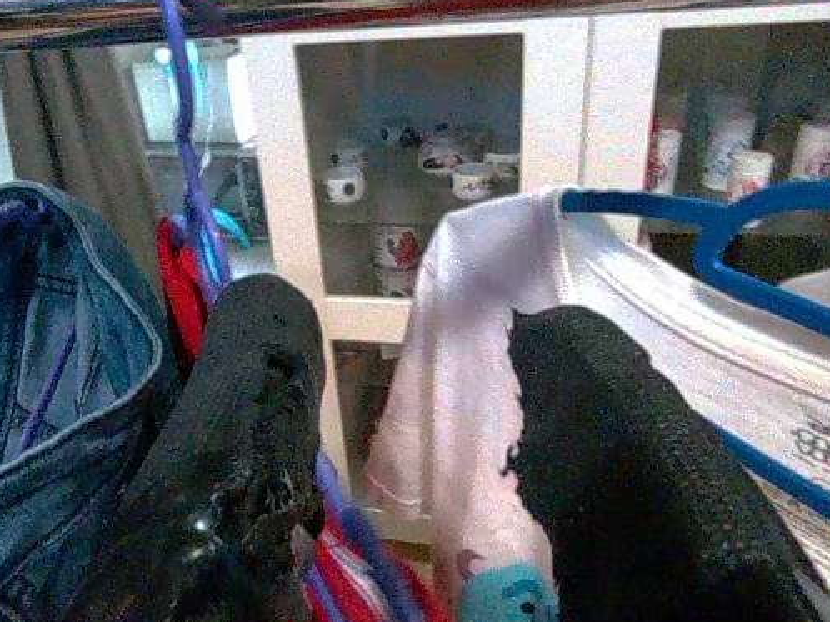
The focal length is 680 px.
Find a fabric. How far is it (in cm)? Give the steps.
Pixel: (232, 456)
Edges: (144, 465), (312, 546)
Size in pixels = √((312 − 144)² + (546 − 465)²) = 187 px
True size ≈ 1.9 cm
Distance from the camera = focal length × true size / size in pixels = 680 × 1.9 / 187 = 6.9 cm
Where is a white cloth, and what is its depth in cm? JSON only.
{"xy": [792, 391], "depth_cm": 24.5}
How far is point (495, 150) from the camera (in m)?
0.800
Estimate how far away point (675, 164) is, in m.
0.731
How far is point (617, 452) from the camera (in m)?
0.072
